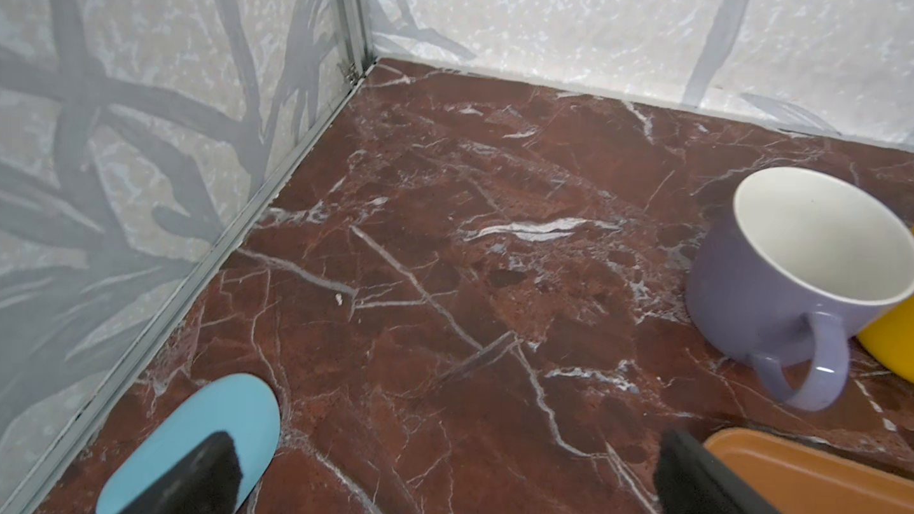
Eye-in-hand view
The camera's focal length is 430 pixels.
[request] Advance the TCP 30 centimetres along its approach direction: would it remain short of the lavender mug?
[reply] no
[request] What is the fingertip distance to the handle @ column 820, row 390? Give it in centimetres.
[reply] approximately 20.6 centimetres
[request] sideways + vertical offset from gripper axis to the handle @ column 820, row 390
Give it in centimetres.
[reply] 17.6 centimetres right, 7.1 centimetres down
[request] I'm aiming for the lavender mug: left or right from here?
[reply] right
